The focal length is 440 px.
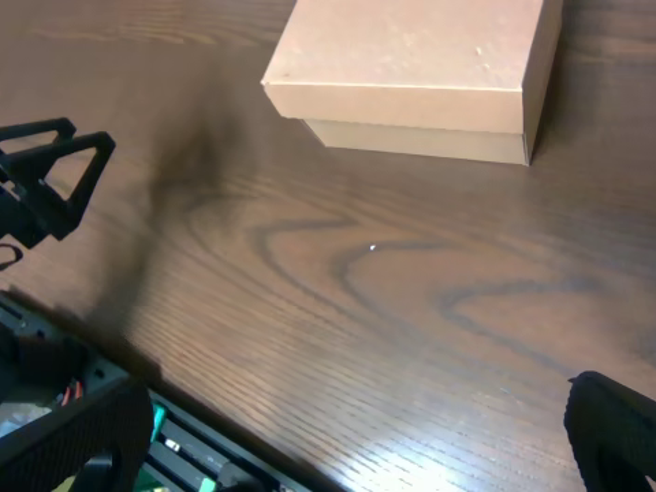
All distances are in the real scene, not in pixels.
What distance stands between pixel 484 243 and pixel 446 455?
15.7 cm

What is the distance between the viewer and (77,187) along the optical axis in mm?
349

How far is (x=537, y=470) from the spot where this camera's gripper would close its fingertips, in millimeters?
252

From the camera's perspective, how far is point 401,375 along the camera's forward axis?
0.338 metres

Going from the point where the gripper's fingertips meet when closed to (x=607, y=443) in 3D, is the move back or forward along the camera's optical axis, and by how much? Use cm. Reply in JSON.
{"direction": "back", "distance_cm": 1.9}

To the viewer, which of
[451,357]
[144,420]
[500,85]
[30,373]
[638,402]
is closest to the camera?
[638,402]

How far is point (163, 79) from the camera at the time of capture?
0.594 m

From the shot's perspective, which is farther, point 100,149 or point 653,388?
point 100,149

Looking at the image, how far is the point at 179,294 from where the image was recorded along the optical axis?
46.6cm

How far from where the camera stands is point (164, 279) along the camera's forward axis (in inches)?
18.93

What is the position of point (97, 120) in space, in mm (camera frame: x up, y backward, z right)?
(174, -633, -320)

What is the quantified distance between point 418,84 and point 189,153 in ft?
1.076

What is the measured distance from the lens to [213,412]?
0.404m

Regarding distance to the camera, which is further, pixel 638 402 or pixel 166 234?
pixel 166 234

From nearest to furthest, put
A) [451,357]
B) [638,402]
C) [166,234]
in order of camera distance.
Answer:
1. [638,402]
2. [451,357]
3. [166,234]

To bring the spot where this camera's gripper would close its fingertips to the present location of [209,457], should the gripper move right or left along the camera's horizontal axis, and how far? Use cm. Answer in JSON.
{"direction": "left", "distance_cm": 10.2}

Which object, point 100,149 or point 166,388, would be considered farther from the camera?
point 166,388

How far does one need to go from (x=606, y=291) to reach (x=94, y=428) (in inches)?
12.34

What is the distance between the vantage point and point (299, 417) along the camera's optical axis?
14.38 inches

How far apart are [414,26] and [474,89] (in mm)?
74

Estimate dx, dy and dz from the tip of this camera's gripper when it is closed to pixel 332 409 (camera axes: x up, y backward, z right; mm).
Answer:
(-96, -260, -1)

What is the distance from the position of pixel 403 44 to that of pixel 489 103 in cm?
7.6

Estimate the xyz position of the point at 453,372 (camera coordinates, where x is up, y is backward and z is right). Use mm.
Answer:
(-93, -321, 92)

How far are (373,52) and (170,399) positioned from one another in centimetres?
35.6

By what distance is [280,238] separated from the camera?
429 millimetres

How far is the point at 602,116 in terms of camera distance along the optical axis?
32.7cm

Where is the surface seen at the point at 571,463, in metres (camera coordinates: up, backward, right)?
(-0.139, -0.272, 0.155)
